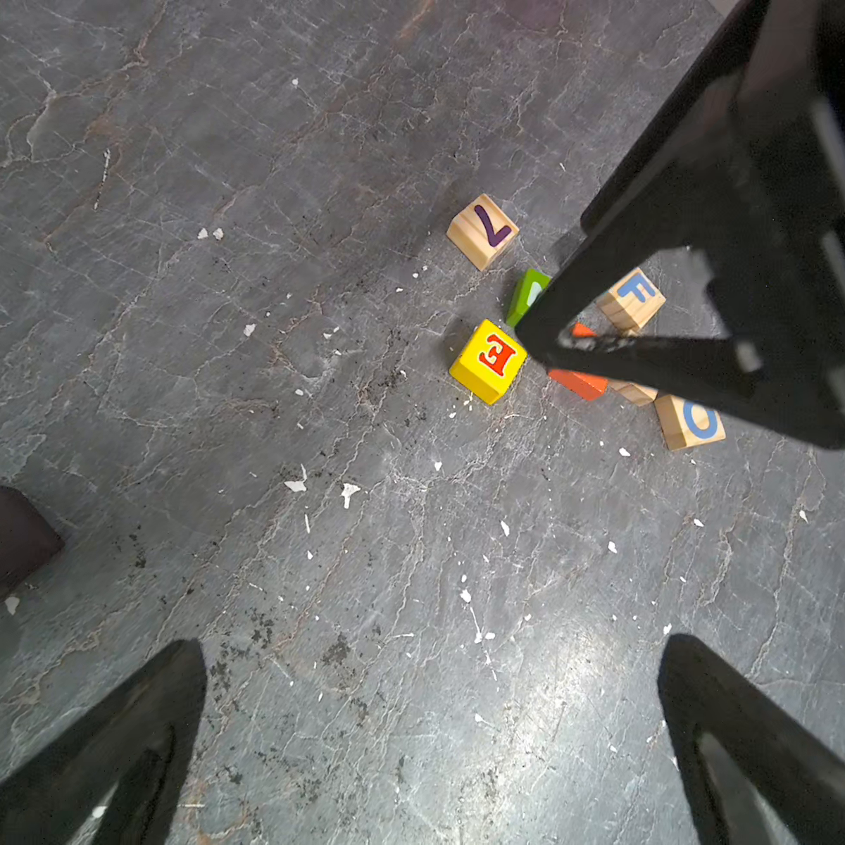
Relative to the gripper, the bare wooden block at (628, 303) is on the right.
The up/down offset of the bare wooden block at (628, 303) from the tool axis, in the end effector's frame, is 1.0 cm up.
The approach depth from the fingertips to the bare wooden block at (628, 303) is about 21.5 cm.
